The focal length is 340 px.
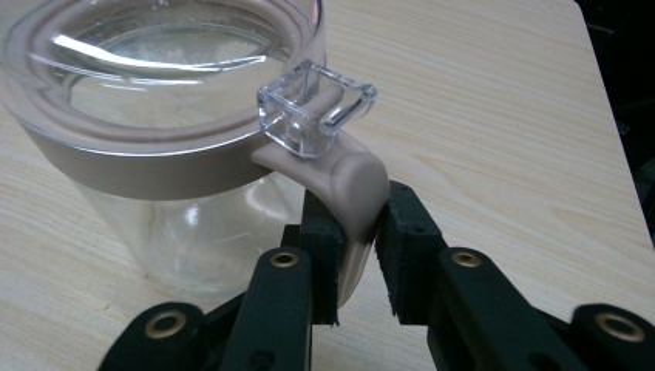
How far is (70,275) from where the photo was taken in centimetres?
14.0

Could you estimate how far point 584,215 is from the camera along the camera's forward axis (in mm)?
201

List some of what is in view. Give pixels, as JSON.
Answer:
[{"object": "clear latch", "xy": [317, 107]}]

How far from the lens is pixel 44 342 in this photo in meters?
0.125

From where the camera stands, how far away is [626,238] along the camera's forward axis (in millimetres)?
195

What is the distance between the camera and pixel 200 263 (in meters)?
0.147

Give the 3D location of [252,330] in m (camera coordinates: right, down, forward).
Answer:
(-0.012, 0.023, 0.052)

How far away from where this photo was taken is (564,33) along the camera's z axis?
1.126 feet

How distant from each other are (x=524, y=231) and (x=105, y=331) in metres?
0.208

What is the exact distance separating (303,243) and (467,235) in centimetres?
13.3

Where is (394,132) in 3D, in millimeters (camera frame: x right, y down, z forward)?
(44, -34, 219)

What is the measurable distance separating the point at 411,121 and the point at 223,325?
19.5cm

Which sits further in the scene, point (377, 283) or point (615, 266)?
point (615, 266)

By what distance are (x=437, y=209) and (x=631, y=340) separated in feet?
0.449

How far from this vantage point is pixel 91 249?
5.81 inches

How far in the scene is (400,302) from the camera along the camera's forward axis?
7.8cm

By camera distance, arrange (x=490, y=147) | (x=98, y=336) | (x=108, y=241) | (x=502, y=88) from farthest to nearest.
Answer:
(x=502, y=88), (x=490, y=147), (x=108, y=241), (x=98, y=336)

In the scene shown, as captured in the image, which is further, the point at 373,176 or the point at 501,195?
the point at 501,195
